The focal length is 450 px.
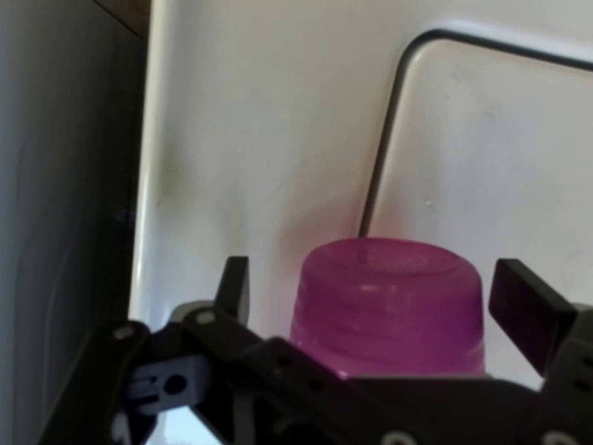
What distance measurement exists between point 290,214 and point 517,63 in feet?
0.342

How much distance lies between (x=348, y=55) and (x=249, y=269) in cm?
8.4

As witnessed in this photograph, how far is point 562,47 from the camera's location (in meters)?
0.178

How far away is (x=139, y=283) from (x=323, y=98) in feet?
0.302

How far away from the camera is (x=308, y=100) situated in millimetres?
157

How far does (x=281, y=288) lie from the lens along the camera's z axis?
175 millimetres

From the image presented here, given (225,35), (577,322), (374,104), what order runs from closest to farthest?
(577,322) → (225,35) → (374,104)

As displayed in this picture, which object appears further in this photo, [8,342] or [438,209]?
[8,342]

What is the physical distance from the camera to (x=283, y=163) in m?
0.161

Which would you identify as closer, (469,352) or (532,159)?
(469,352)

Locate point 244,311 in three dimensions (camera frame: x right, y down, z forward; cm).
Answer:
(-1.6, 2.7, 14.0)

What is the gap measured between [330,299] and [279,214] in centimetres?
3.9

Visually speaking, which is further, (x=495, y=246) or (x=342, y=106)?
(x=495, y=246)

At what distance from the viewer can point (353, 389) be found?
0.082 m

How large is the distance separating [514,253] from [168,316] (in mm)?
147

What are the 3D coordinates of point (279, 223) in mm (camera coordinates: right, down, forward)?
(-6, 0, 167)

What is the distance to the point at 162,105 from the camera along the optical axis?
0.469 feet

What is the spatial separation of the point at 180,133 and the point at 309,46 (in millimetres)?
52

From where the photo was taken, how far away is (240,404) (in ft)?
0.314

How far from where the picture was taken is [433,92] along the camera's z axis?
0.557 ft

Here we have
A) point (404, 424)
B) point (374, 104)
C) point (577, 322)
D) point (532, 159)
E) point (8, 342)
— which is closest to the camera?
point (404, 424)

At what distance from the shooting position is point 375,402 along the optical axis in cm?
7.8

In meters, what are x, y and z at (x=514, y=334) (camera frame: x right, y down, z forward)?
(0.069, 0.036, 0.145)
